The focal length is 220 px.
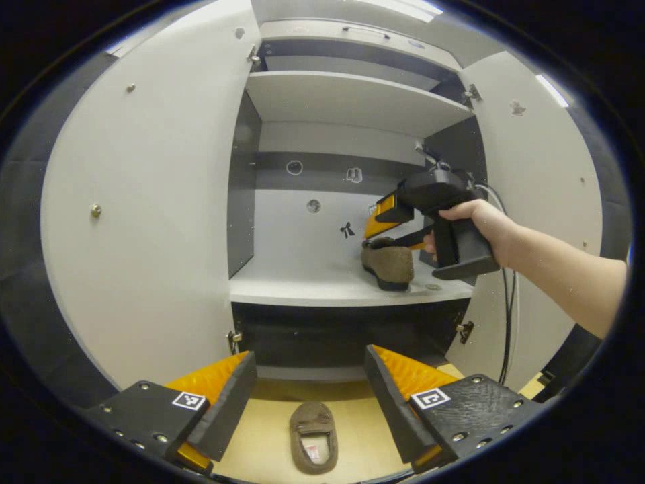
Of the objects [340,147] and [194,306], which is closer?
[194,306]

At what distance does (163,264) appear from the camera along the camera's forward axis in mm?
146

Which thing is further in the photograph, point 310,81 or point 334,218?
point 334,218

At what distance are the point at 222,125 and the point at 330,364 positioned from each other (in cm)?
52.0

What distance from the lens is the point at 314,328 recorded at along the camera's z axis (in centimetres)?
53.1

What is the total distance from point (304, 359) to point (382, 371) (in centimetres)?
36.3

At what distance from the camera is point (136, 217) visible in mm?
107

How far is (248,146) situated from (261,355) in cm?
53.3

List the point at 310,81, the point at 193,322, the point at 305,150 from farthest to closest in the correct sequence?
the point at 305,150 > the point at 310,81 > the point at 193,322

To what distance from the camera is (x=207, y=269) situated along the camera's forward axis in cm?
23.5

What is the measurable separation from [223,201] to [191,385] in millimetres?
262

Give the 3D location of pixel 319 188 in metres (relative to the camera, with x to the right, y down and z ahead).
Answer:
(-0.007, -0.164, 0.566)

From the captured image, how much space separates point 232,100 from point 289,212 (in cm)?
36.9

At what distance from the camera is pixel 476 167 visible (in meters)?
0.36

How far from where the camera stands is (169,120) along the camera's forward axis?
0.12 meters

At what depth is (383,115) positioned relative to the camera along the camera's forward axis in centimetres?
45.5

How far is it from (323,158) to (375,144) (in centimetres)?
16.4

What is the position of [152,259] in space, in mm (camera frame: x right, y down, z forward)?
(-133, 16, 130)

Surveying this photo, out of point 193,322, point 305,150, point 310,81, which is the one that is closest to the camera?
point 193,322

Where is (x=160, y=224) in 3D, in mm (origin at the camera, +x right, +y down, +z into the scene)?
(-132, -16, 139)

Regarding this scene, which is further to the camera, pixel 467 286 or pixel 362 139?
pixel 362 139

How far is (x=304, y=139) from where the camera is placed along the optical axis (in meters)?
0.53

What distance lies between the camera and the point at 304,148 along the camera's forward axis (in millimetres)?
536
